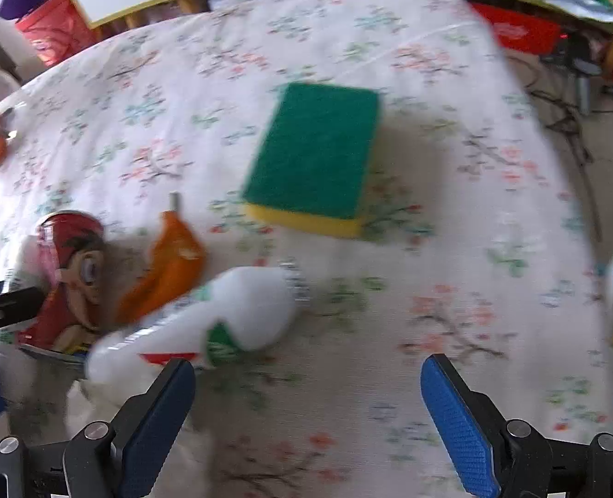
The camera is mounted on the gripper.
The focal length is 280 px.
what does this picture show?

it shows a few household items, like a sponge, a bottle and a can, sitting on a flowery tablecloth in front of a robot gripper.

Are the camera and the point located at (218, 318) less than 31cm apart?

Yes

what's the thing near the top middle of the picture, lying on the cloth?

it's a sponge with a green top and a yellow bottom.

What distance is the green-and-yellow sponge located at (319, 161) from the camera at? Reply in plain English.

I'd estimate 15.6cm.

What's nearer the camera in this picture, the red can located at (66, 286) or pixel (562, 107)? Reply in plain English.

That would be the red can located at (66, 286).

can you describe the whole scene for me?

a gripper with two dark fingers is reaching over a table covered in a white floral cloth. on the cloth there's a green and yellow sponge, a white bottle, a wrinkled orange thing with a stem that looks like a pepper, and a red can with a cartoon face on it. some cables and a red object are visible past the table's edge at the upper right.

